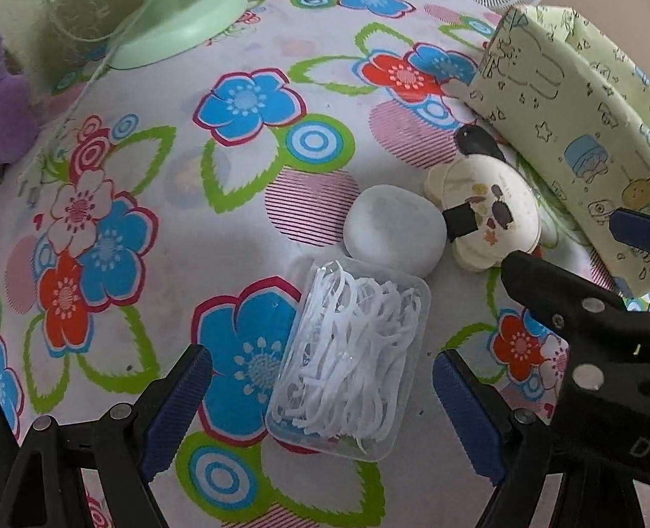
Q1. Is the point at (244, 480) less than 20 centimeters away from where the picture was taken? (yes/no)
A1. yes

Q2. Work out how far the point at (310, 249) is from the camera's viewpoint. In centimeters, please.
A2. approx. 16.4 centimeters

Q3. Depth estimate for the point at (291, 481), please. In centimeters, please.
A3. approx. 12.7 centimeters

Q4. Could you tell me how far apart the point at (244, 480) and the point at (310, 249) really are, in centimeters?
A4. approx. 12.9 centimeters

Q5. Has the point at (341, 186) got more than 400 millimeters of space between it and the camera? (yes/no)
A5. no

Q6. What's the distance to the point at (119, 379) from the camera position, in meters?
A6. approx. 0.140 meters

